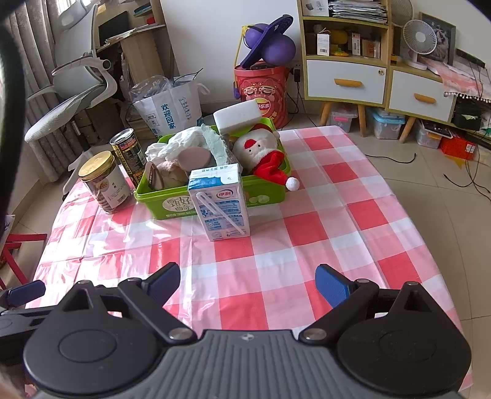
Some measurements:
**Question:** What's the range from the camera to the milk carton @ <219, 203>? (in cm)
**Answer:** 28.9 cm.

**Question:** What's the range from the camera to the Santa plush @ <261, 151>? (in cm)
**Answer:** 33.1 cm.

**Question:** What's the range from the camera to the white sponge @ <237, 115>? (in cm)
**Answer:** 32.2 cm.

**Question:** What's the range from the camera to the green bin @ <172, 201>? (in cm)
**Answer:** 35.7 cm.

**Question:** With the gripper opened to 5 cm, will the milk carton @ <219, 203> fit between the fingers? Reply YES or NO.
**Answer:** NO.

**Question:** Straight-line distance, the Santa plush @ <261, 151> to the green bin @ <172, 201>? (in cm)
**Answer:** 16.2 cm.

